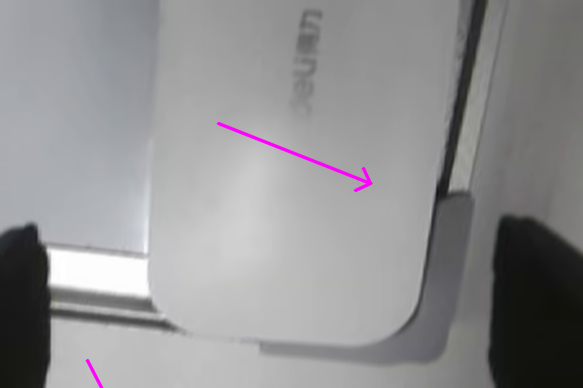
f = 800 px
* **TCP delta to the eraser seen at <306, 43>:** Right: 0.011 m, up: 0.006 m, forward: 0.087 m.
